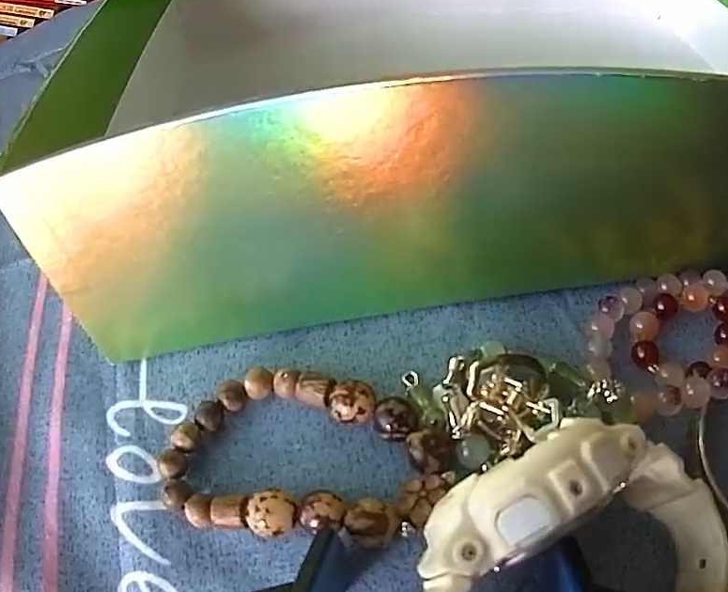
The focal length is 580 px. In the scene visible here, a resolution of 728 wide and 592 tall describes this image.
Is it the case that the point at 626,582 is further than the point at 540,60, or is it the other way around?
the point at 540,60

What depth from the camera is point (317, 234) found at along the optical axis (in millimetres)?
133

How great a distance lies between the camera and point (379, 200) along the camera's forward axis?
0.13 m

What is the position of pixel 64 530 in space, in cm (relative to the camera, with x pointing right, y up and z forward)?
(-8.3, -5.8, 13.1)

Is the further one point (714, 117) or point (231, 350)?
point (231, 350)

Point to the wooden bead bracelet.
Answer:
(273,459)

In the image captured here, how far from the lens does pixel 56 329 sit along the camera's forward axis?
0.577 feet

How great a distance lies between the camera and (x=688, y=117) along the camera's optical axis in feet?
0.37

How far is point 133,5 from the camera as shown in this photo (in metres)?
0.20

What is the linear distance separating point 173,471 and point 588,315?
0.12 meters

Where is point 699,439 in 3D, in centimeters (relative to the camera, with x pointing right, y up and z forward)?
(8.3, -3.3, 12.3)

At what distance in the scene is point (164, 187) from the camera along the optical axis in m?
0.12

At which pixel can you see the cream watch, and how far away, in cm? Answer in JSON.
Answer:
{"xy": [536, 516], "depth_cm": 8.5}

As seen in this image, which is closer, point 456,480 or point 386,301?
point 456,480

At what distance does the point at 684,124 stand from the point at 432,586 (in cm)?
11.3

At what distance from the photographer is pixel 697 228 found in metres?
0.14

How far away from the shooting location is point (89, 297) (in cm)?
13.7

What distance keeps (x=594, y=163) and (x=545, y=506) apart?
0.08m

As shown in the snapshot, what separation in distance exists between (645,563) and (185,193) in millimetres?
131
